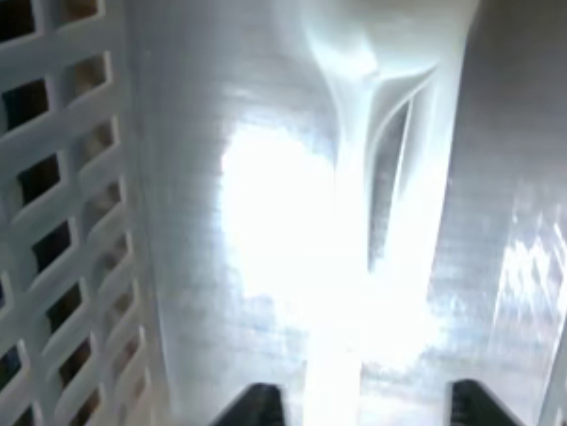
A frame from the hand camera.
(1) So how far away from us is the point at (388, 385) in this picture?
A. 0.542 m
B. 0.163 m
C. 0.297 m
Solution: B
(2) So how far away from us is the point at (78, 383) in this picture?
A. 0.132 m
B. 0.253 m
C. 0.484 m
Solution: A
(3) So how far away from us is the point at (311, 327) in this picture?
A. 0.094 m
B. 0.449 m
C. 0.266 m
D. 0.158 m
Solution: D
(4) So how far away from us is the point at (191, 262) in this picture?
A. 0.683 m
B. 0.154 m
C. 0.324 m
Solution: B
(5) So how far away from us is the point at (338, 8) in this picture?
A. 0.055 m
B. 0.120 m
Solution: B
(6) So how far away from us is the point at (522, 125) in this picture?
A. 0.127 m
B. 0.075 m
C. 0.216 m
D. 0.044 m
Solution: A
